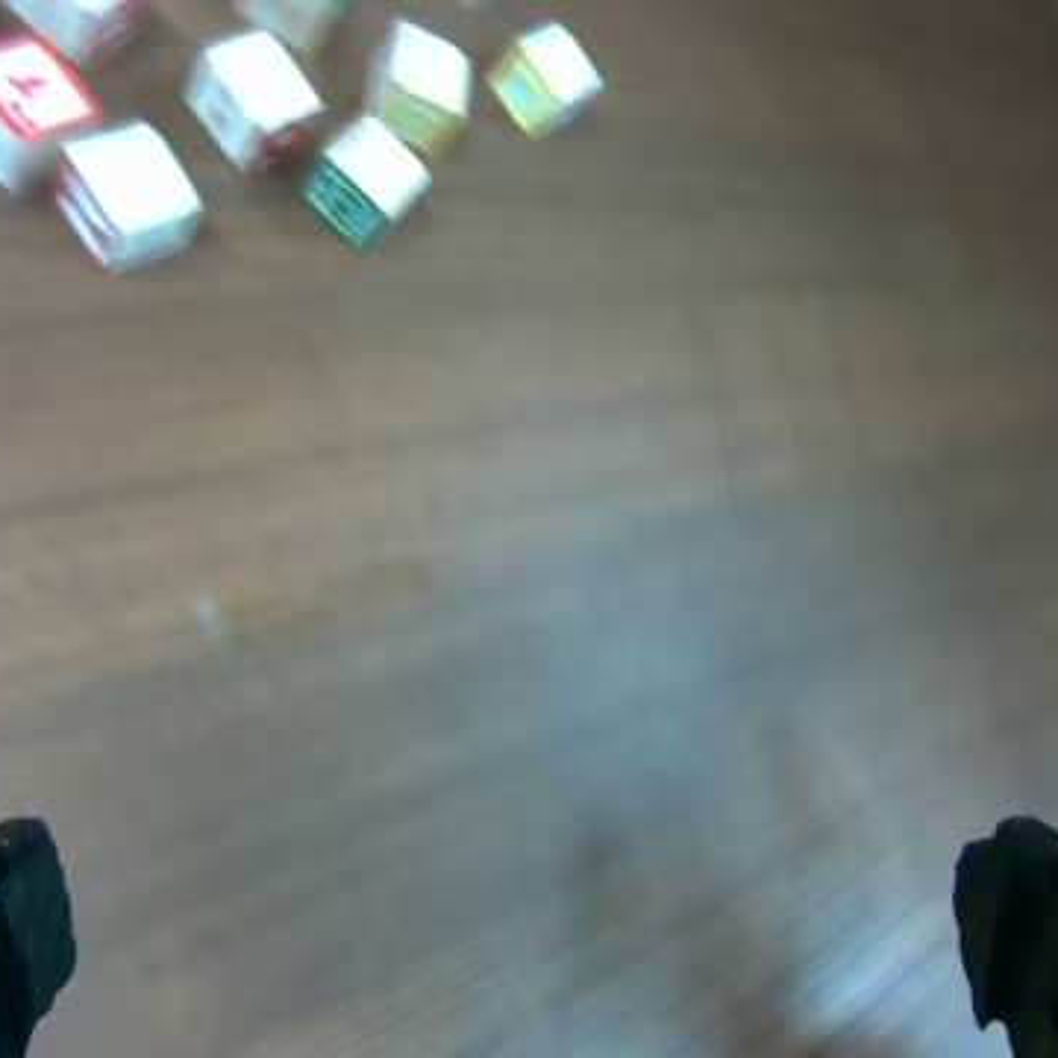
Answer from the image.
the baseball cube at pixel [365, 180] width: 4.1 cm
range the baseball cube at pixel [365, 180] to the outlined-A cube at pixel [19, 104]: 11.4 cm
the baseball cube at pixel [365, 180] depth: 34.9 cm
